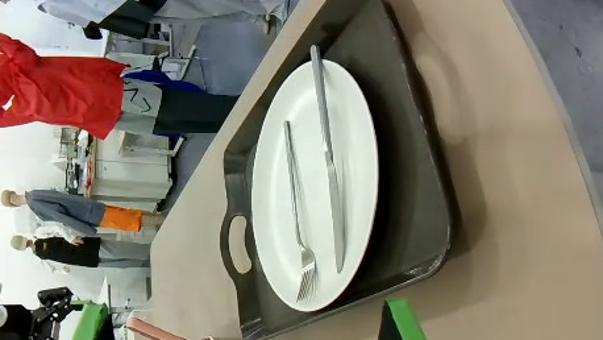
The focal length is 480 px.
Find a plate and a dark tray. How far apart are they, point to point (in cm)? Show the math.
Plate: pixel (360, 166), depth ≈ 41.6 cm
Dark tray: pixel (412, 186), depth ≈ 37.2 cm
Difference in the image plane ≈ 3.9 cm
Depth difference = 41.6 - 37.2 = 4.4 cm
Total distance = sqrt(difference in the image plane^2 + depth difference^2) = sqrt(3.9^2 + 4.4^2) = 5.9 cm
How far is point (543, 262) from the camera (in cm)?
25.6
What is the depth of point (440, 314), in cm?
33.5
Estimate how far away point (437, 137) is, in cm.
35.3
